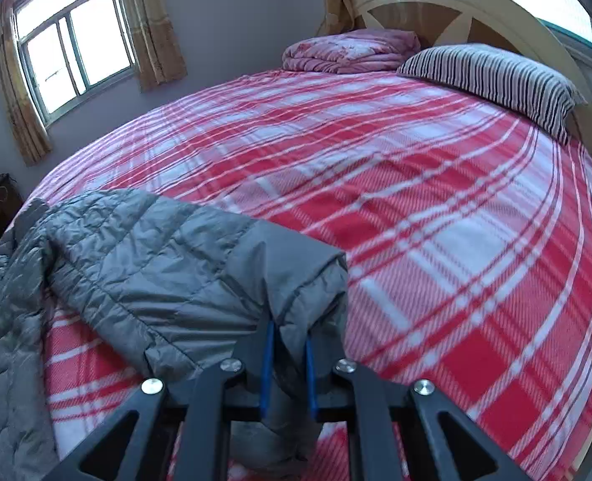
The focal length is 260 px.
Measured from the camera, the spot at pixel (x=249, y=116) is 0.477m away.
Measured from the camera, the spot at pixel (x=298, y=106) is 0.477m away.
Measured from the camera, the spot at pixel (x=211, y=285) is 0.129m away.
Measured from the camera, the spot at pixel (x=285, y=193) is 0.233m away.
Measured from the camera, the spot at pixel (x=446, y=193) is 0.202m away.
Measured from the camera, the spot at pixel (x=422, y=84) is 0.588m away.
